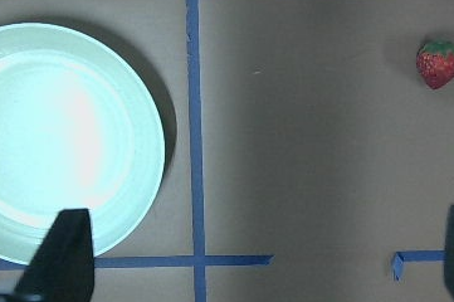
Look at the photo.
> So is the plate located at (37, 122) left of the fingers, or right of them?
left
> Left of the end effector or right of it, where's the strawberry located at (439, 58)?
right
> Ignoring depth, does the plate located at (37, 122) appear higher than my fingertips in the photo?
yes
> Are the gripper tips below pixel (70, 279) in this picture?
no
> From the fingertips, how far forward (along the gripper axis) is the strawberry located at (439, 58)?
about 28.9 centimeters
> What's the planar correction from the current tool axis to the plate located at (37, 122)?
17.0 centimeters to the left / 5.9 centimeters down
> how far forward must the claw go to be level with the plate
about 30.7 centimeters
